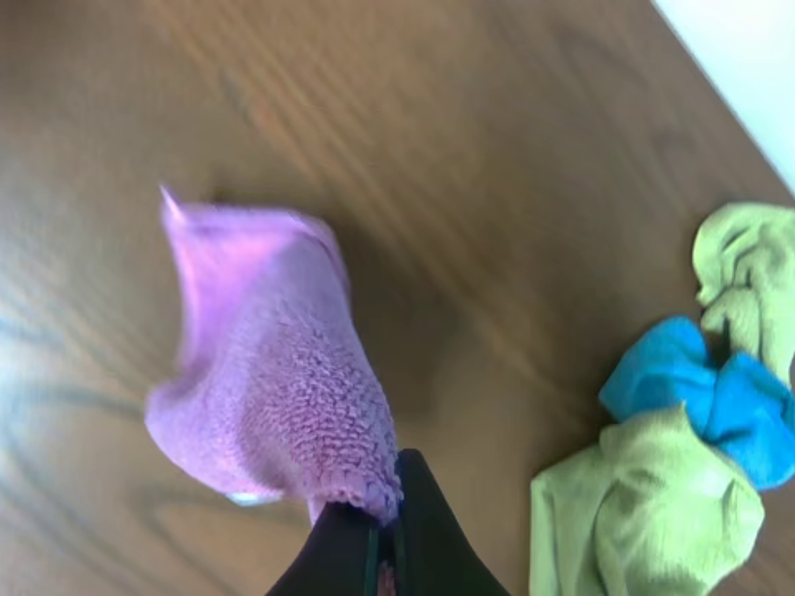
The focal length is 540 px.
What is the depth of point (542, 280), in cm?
43.4
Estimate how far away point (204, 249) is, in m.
0.33
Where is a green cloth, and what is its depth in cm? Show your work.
Location: (645, 505)
Opposite edges: (532, 500), (759, 500)
Size in the image = 759 − 532 = 227 px
Actual size ≈ 18.2 cm
Depth = focal length × actual size / size in the image = 540 × 18.2 / 227 = 43.3 cm
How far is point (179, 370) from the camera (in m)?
0.34
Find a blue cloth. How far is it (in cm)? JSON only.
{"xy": [741, 406], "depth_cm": 43.1}
